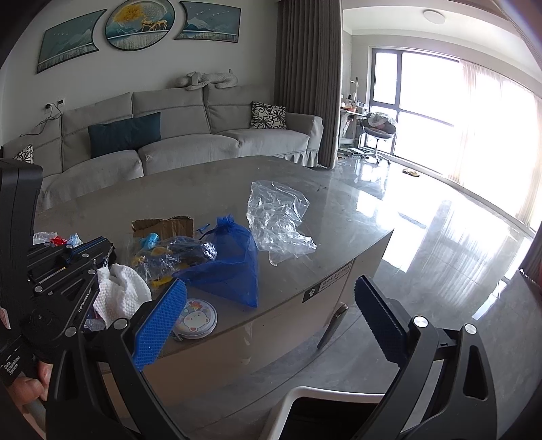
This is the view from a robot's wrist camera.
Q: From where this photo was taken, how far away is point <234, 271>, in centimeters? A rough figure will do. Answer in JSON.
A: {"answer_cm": 25}
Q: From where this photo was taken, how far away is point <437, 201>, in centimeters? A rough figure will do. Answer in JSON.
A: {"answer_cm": 174}
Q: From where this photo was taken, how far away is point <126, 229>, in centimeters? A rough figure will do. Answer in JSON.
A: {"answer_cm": 37}
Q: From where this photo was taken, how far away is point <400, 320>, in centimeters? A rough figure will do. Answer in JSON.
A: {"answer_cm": 7}
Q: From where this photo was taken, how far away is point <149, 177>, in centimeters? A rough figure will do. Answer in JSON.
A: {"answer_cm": 64}
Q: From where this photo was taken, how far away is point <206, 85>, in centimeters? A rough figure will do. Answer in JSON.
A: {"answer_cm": 168}
